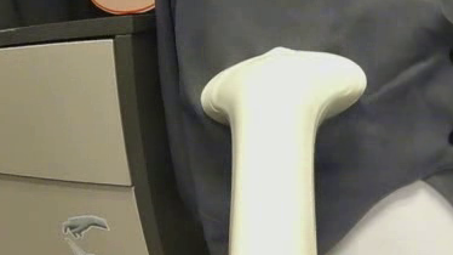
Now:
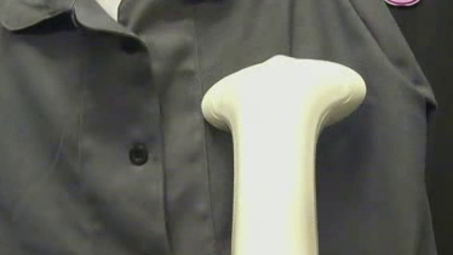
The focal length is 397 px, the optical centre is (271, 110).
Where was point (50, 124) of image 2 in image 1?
out of view
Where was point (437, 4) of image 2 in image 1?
out of view
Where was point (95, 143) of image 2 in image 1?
out of view
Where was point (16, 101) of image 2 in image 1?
out of view
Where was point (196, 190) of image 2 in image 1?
out of view
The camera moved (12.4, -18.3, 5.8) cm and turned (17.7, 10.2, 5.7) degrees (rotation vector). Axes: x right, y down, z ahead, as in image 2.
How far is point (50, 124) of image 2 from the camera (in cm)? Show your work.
Same point in image 1: out of view, so can't triangulate
Depth by eye: about 27.2 cm
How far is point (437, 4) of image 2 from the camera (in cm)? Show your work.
Same point in image 1: out of view, so can't triangulate
Depth by eye: about 98.4 cm
